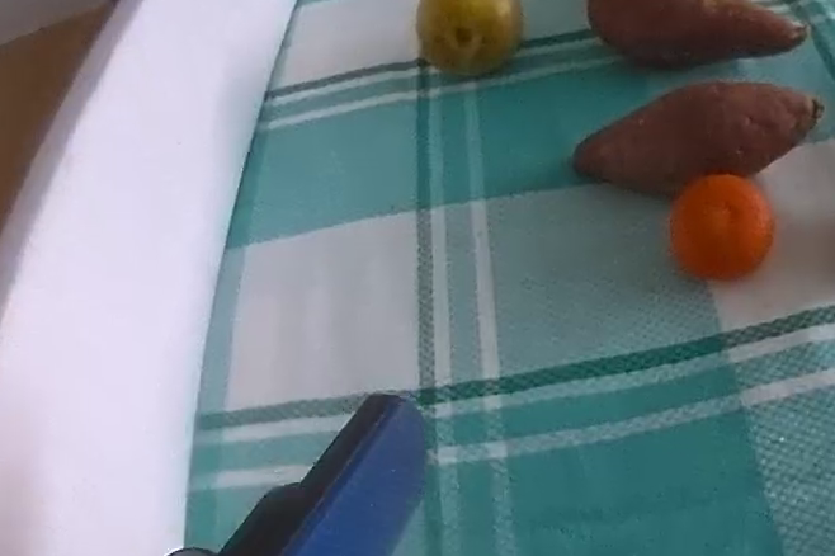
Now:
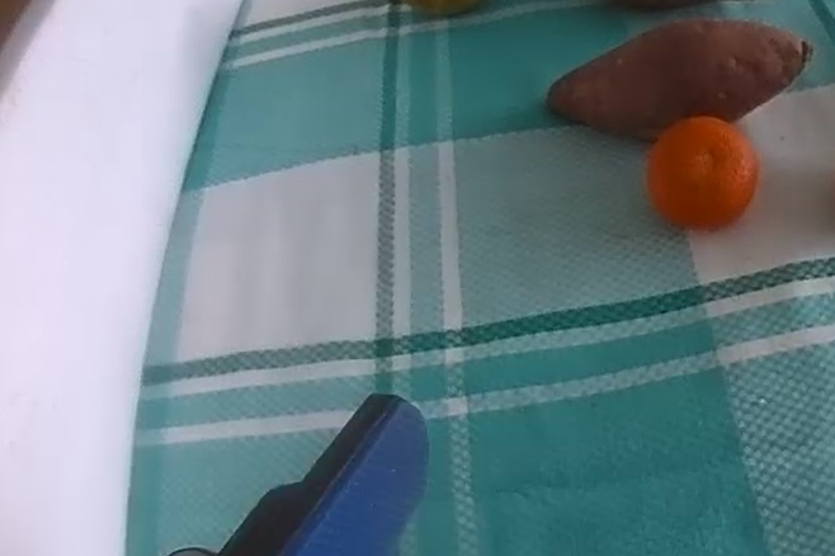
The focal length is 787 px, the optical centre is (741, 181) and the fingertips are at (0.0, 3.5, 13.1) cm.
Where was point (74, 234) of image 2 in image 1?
[126, 291]
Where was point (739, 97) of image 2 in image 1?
[754, 153]
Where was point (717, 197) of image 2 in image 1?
[736, 248]
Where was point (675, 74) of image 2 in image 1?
[694, 133]
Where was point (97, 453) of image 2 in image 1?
[153, 497]
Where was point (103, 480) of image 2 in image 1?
[160, 522]
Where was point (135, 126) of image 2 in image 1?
[178, 184]
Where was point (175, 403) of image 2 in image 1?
[228, 449]
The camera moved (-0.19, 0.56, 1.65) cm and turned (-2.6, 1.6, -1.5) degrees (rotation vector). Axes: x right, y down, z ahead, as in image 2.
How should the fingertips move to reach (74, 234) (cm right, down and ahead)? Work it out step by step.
Match in image 1: (126, 291)
Lens distortion: too large to triangulate
Depth ≈ 16.7 cm
Right of the camera ≈ -19.4 cm
Down from the camera ≈ 1.5 cm
From the fingertips = (right, down, depth) − fingertips = (-19.4, 1.5, 16.7) − (0.0, 3.5, 13.1) = (-19.4, -2.0, 3.6) cm
Is that point where the fingertips would close? no
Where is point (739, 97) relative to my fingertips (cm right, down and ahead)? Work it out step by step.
Match in image 1: (754, 153)
Lens distortion: too large to triangulate
Depth ≈ 25.3 cm
Right of the camera = (x − centre x) × depth ÷ focal length = (739 − 741) × 25.3 ÷ 787 = -0.1 cm
Down from the camera = (y − centre y) × depth ÷ focal length = (97 − 181) × 25.3 ÷ 787 = -2.7 cm
From the fingertips = (right, down, depth) − fingertips = (-0.1, -2.7, 25.3) − (0.0, 3.5, 13.1) = (-0.1, -6.2, 12.2) cm
Is that point where the fingertips would close? no
